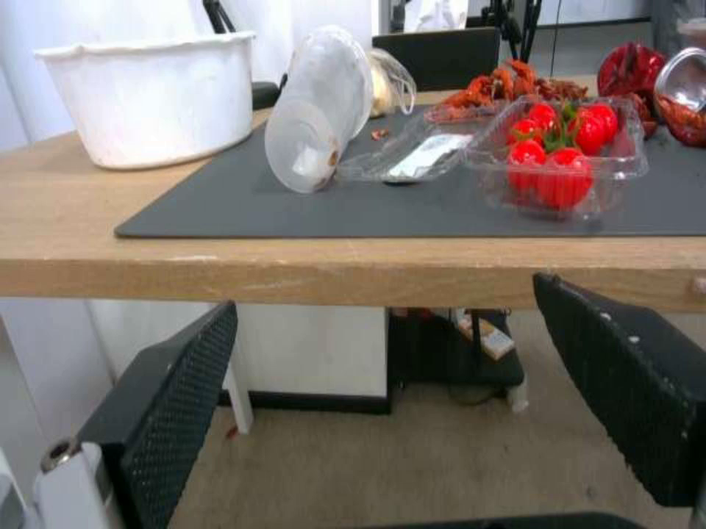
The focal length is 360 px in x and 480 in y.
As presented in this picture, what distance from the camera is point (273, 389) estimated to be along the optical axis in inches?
46.23

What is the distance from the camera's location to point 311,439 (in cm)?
110.8

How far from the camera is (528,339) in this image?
4.690 ft

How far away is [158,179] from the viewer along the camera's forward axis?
35.3 cm

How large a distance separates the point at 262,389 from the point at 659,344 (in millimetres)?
1194

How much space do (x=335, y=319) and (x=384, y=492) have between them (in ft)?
1.239

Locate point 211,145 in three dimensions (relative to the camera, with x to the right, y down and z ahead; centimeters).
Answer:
(-15.8, -10.5, 39.8)

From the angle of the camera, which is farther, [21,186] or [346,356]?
[346,356]

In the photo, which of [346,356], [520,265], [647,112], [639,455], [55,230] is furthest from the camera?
[346,356]

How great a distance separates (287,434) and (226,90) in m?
0.909

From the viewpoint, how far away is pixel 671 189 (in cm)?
24.8

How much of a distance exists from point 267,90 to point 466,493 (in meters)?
0.896

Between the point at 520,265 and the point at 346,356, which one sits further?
the point at 346,356

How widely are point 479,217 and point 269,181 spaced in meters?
0.181

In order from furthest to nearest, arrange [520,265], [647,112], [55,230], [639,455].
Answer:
[647,112], [55,230], [520,265], [639,455]

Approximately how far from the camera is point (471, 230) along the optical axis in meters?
0.222

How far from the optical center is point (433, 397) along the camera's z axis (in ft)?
3.982

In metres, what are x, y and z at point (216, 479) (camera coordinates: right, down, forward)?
(-0.393, 0.450, 1.029)

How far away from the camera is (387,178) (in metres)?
0.260

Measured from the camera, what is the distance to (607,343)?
84mm

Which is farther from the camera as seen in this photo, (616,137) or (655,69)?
(655,69)

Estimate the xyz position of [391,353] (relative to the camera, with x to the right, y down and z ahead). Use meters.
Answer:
(0.131, 0.212, 1.231)

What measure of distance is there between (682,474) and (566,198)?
0.168m
